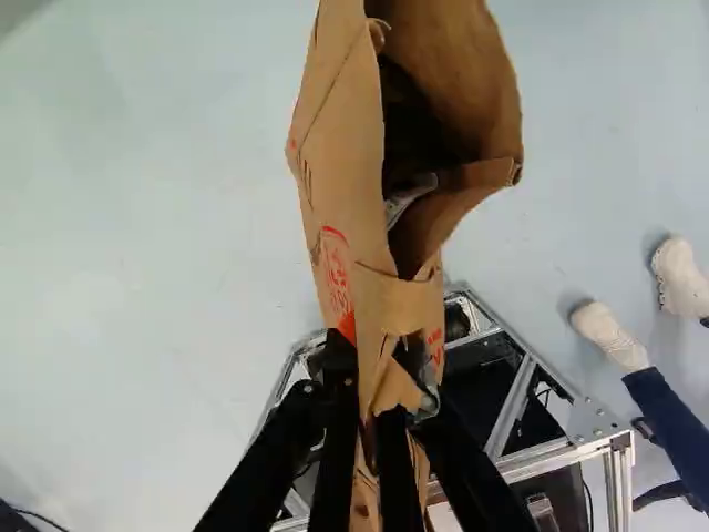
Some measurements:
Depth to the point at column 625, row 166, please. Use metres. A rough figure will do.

The camera is 0.72 metres from the point at column 625, row 166.

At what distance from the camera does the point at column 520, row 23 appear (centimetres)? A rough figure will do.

I'd estimate 62 centimetres.

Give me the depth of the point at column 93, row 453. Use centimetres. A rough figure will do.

The point at column 93, row 453 sits about 103 centimetres away.

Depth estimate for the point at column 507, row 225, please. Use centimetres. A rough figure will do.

Roughly 77 centimetres.

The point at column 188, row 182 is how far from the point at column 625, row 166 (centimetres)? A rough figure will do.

Around 122 centimetres, point to point.

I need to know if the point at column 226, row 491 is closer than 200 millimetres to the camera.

yes

